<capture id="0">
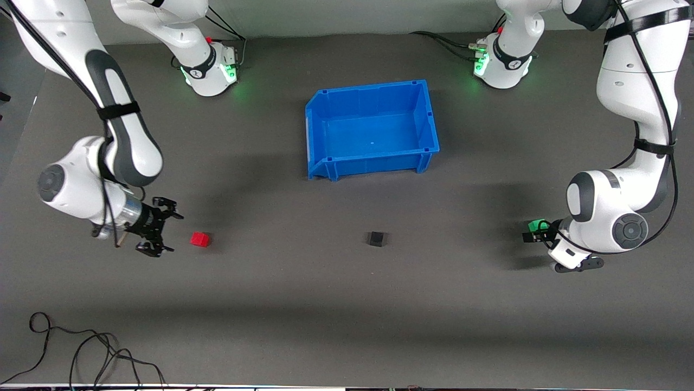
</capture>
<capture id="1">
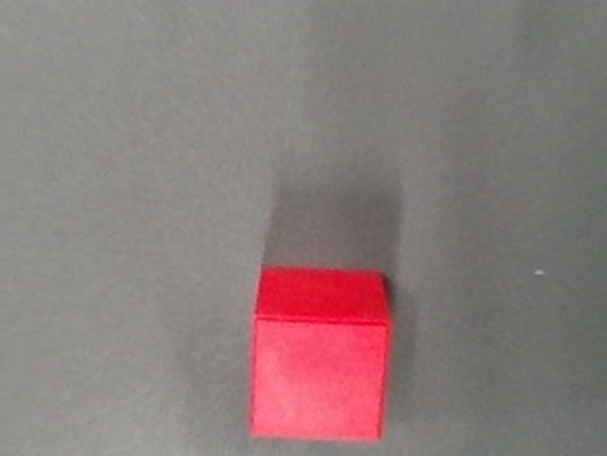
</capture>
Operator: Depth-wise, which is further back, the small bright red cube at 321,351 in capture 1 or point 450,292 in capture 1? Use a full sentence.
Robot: Checking the small bright red cube at 321,351 in capture 1 against point 450,292 in capture 1, the farther from the camera turns out to be point 450,292 in capture 1.
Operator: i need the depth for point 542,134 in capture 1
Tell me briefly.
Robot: The camera depth at point 542,134 in capture 1 is 0.236 meters.
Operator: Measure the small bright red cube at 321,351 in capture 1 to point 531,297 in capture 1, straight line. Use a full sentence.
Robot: A string stretched from the small bright red cube at 321,351 in capture 1 to point 531,297 in capture 1 would measure 0.072 meters.
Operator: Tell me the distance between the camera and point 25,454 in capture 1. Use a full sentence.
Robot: The estimated depth of point 25,454 in capture 1 from the camera is 0.266 meters.
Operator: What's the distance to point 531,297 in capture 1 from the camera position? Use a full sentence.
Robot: In camera coordinates, point 531,297 in capture 1 has a depth of 0.250 meters.
